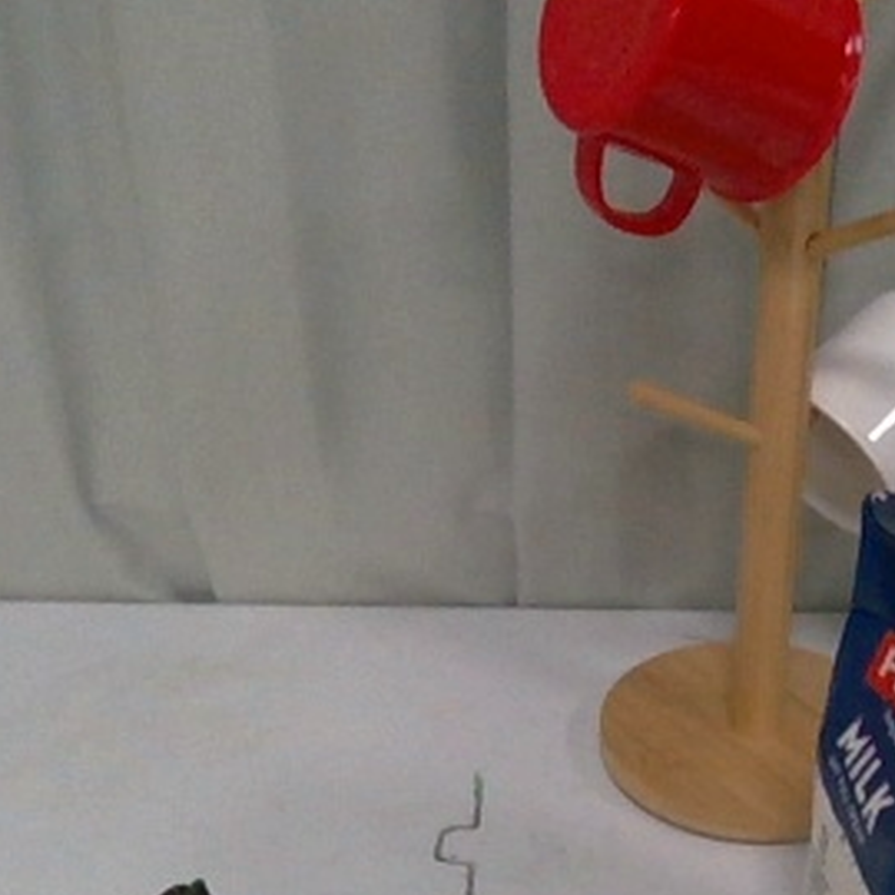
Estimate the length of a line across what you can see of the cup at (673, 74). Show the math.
Real size ≈ 9.1 cm
Endpoints: (541, 26), (837, 134)
Apparent size = √((837 − 541)² + (134 − 26)²) = 315 px
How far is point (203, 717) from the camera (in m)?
0.560
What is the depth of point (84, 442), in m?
0.571
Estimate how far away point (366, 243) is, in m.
0.514
